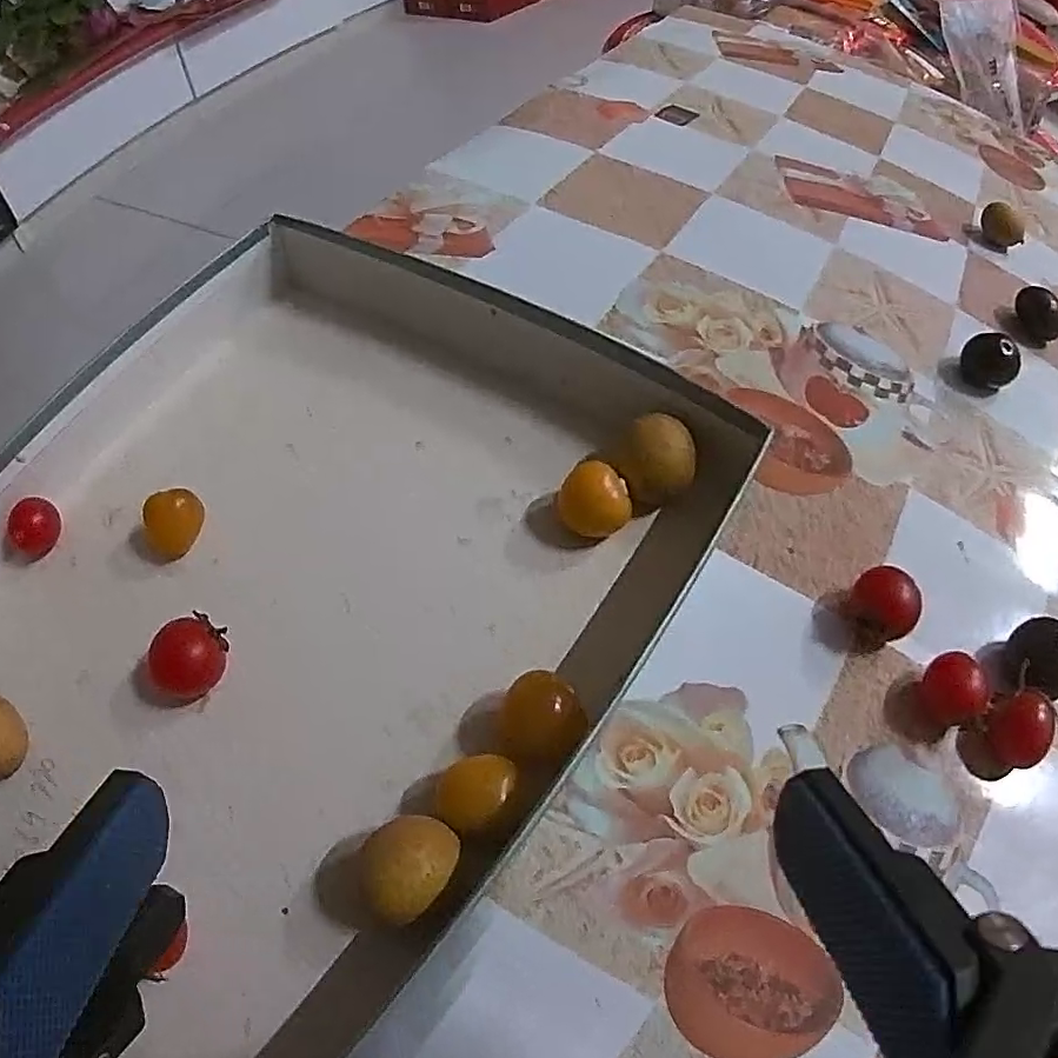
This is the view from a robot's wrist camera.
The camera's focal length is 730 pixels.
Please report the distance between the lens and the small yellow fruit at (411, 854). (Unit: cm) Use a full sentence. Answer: The camera is separated from the small yellow fruit at (411, 854) by 15.1 cm.
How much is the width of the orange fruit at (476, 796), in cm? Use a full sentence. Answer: Measured across, the orange fruit at (476, 796) comes to 1.9 cm.
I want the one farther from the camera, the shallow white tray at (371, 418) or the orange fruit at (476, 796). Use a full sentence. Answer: Of the pair the shallow white tray at (371, 418) and the orange fruit at (476, 796), the one farther out is the shallow white tray.
